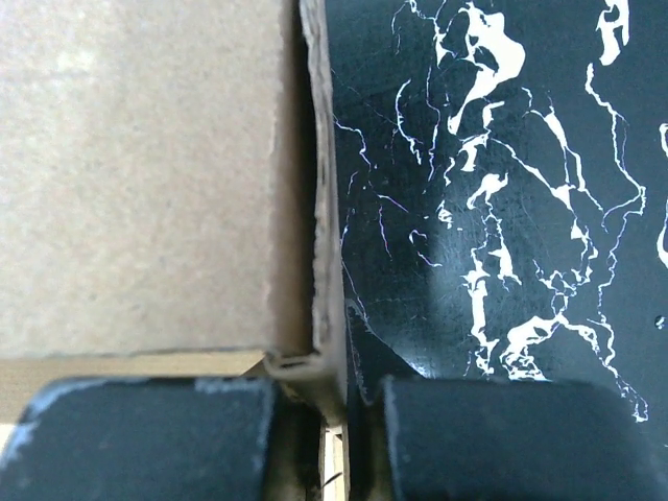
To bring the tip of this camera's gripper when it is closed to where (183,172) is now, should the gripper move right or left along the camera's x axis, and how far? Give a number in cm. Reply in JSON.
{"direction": "left", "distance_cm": 2.2}

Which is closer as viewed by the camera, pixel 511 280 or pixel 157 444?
pixel 157 444

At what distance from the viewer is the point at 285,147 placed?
0.064 m

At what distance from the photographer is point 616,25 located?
0.182 metres

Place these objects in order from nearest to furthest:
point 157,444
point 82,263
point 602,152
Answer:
point 157,444 → point 82,263 → point 602,152

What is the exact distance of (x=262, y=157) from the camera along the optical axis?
6.2 centimetres

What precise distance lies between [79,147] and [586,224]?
0.209m

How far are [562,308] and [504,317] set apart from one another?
0.028 meters

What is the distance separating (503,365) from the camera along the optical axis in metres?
0.212

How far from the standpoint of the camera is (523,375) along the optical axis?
212 millimetres

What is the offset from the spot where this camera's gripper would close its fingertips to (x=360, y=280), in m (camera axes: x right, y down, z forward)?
(0.013, -0.006, 0.064)

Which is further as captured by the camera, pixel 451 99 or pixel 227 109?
pixel 451 99

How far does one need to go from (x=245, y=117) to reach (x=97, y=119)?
0.024 meters

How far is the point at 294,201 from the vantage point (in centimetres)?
6.5

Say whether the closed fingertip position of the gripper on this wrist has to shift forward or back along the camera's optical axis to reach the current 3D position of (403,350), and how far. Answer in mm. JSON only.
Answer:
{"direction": "forward", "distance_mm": 68}

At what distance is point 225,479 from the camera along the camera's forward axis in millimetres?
36

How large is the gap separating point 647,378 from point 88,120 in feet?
0.840

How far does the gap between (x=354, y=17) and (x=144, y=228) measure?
0.581 ft

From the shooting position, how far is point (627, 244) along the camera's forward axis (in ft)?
0.643

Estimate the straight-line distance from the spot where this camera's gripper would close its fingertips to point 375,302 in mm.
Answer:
69

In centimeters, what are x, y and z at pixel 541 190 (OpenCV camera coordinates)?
(9.8, -3.1, 19.7)

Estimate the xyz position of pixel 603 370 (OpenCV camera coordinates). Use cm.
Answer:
(13.6, 5.9, 20.7)

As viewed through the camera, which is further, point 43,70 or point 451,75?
point 451,75

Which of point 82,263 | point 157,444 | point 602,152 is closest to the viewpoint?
point 157,444

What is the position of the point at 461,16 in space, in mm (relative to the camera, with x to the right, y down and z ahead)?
(58, -111, 189)

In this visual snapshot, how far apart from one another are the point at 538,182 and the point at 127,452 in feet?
0.677

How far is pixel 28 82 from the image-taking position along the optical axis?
0.218 ft
